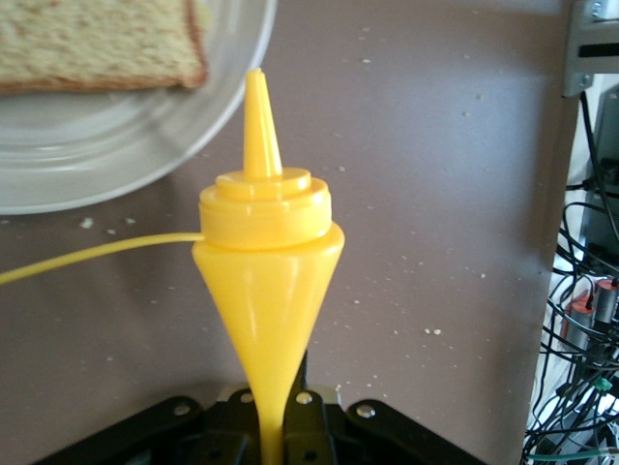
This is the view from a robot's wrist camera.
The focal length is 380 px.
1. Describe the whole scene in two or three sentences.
A yellow squeeze bottle is in the middle of the view, with black gripper parts at the bottom edge and a thin yellow strand running off to the left. Behind it is a brown surface scattered with crumbs, with a slice of bread on a pale plate at the top left. Past the table's edge on the right is a tangle of wires and electronic parts.
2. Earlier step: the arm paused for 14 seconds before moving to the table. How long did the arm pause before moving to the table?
14 seconds
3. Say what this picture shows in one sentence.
A yellow squeeze bottle with a pointed nozzle is in front of a black gripper, above a brown tabletop with a plate of bread at the top left.
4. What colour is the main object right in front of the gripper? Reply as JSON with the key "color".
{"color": "yellow"}
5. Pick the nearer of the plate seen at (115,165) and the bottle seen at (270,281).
The bottle.
